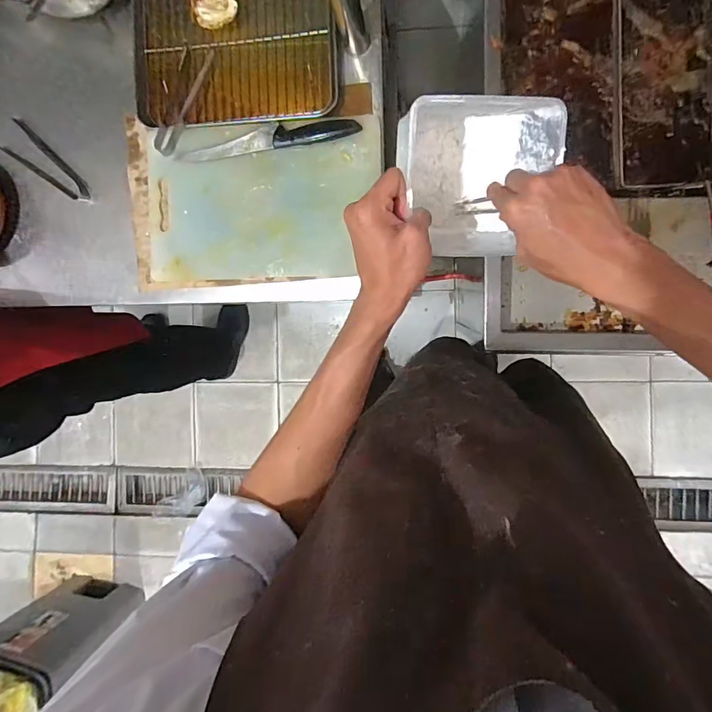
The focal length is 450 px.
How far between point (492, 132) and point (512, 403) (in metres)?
0.289

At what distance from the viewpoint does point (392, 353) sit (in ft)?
5.185

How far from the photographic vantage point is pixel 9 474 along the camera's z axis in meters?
1.622

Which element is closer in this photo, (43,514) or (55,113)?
(55,113)

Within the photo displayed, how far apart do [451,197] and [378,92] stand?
24.5cm

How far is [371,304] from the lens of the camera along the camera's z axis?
1.295 feet

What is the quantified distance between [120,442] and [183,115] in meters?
1.381

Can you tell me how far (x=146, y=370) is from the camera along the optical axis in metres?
1.179

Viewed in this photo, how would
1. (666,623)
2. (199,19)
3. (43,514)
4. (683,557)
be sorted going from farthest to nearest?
(43,514), (683,557), (199,19), (666,623)

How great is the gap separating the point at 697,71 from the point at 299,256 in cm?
68.4

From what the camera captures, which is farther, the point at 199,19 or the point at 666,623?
the point at 199,19

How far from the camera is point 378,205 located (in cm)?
36.2

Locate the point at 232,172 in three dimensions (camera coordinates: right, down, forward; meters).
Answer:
(-0.182, -0.275, 0.651)

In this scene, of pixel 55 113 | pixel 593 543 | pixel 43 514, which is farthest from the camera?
pixel 43 514

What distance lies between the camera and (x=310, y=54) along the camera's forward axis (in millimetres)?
613

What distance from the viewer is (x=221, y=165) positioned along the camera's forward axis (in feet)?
2.139

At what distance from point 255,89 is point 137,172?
21.8 cm

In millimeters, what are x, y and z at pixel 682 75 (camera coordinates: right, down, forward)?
(509, -437, 622)

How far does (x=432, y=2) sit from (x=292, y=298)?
0.701 metres

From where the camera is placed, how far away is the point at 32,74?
27.96 inches

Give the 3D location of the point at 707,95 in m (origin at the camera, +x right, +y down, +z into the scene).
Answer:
(0.543, -0.401, 0.616)

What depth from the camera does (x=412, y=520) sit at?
0.295 m
